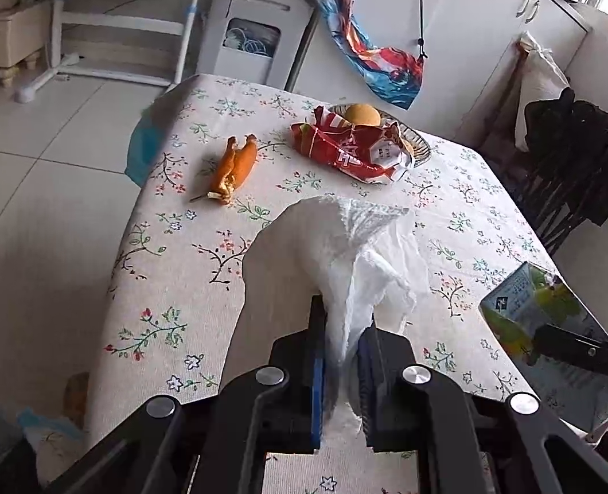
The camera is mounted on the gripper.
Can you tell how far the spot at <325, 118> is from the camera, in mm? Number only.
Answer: 410
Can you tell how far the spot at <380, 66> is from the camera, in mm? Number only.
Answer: 1164
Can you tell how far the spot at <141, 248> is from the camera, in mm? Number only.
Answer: 231
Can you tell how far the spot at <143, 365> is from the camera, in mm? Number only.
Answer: 178
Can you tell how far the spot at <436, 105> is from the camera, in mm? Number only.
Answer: 1373
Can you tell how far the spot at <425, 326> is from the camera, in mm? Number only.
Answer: 269
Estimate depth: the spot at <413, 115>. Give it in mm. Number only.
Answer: 1408
